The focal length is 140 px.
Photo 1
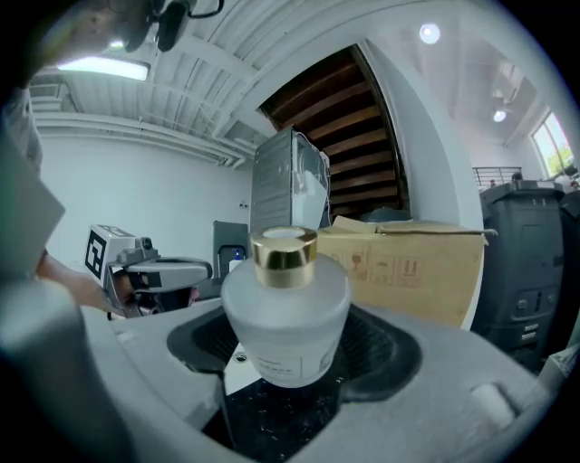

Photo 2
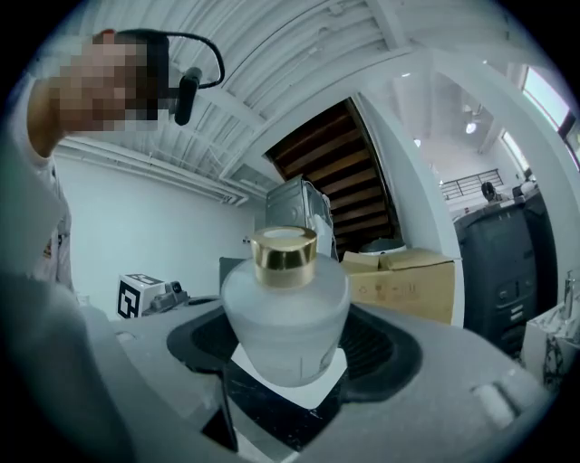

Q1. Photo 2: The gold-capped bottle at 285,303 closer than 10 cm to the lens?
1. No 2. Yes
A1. 2

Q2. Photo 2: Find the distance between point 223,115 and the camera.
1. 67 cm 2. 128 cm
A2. 2

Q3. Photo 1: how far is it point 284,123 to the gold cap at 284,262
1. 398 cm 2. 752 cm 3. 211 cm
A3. 3

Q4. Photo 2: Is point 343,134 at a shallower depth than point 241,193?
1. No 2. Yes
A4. 2

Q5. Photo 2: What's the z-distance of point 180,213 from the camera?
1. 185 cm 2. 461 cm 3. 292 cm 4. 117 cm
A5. 1

